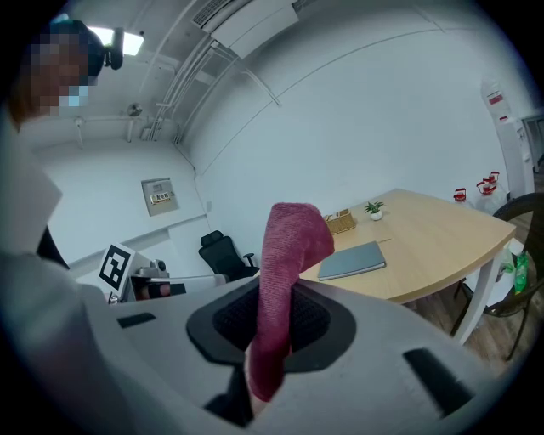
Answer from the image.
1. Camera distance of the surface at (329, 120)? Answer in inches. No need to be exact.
That's 40in.
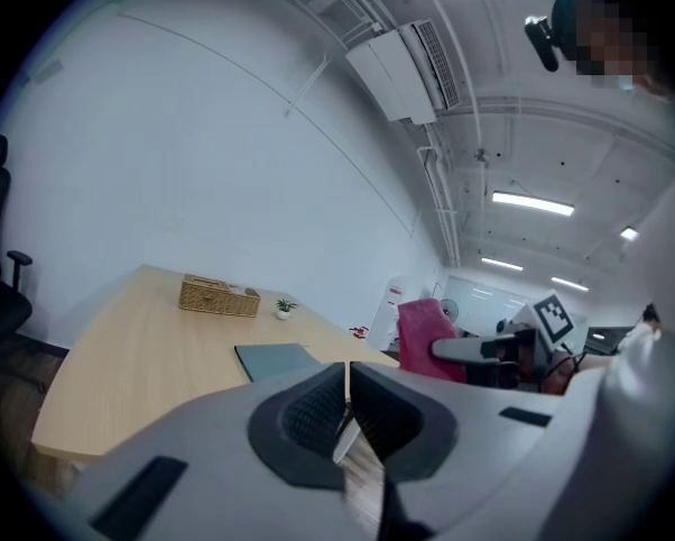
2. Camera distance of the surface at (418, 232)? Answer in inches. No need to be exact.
That's 125in.
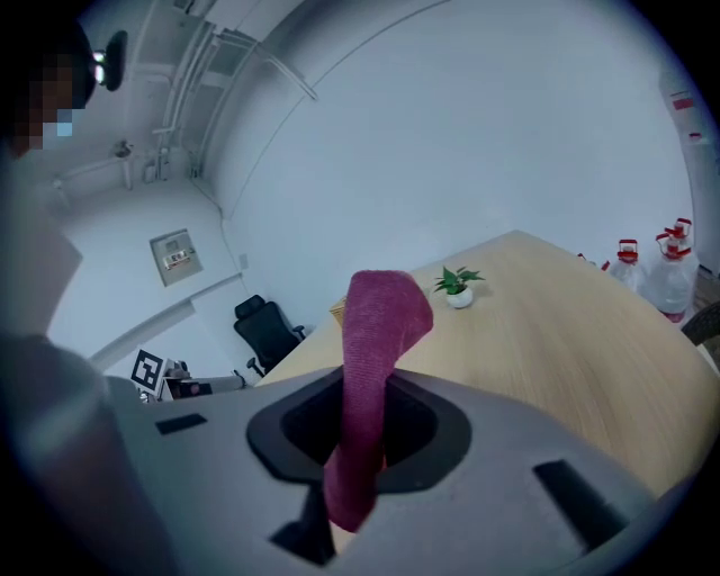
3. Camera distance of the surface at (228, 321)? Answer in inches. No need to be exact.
That's 65in.
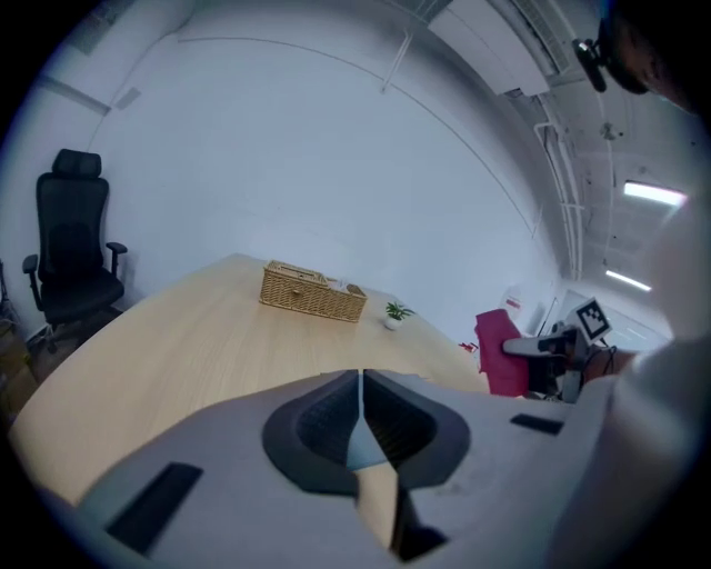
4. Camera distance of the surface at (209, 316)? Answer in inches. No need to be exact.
That's 11in.
